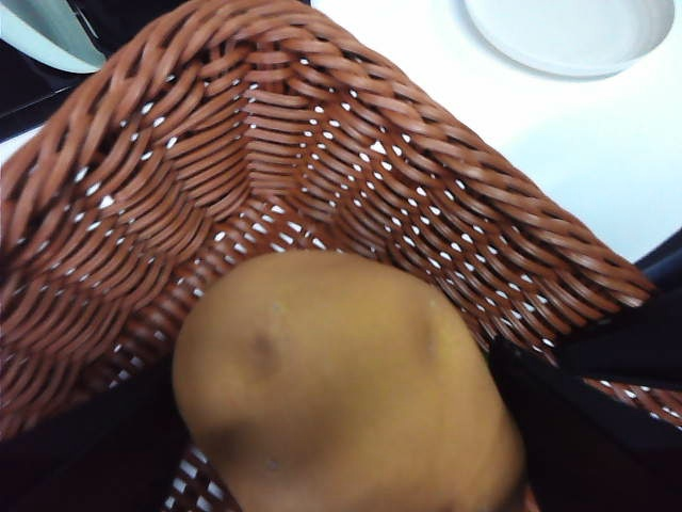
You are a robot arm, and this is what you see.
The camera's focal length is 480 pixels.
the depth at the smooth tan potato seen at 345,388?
8.0 centimetres

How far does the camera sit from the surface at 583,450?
9.2 centimetres

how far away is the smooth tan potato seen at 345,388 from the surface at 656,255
14.0 centimetres

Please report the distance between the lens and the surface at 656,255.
16.8 centimetres

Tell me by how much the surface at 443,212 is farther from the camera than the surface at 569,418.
13.4 centimetres

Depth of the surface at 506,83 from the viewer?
43.2 centimetres

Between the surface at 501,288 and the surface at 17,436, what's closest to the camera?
The surface at 17,436

